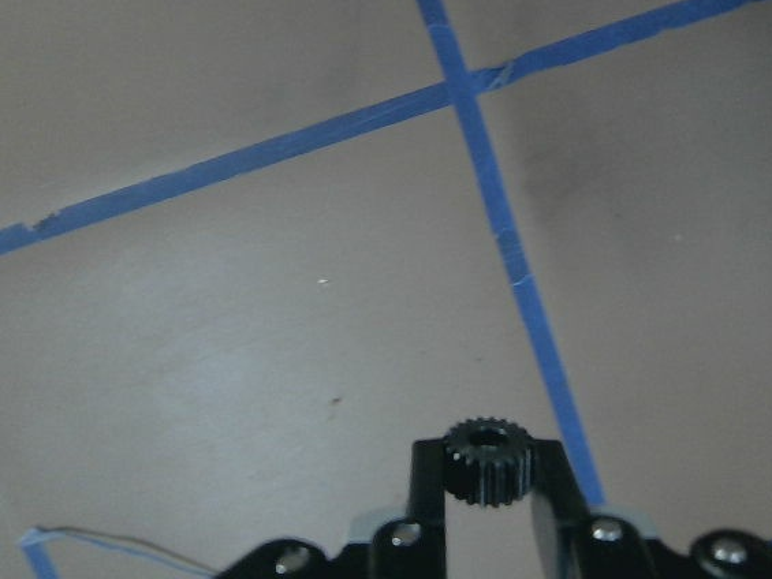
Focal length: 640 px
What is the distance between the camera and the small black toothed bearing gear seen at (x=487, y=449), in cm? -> 15.2
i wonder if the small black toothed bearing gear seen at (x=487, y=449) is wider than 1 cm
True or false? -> true
